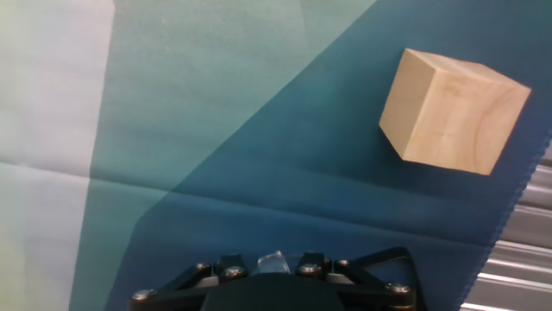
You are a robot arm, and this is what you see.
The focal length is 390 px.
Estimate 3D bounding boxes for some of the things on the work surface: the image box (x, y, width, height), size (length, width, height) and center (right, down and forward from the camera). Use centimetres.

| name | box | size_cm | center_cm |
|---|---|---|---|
| wooden cube | [380, 49, 150, 126] | [6.1, 6.0, 6.0] | [11.1, -3.3, 25.8] |

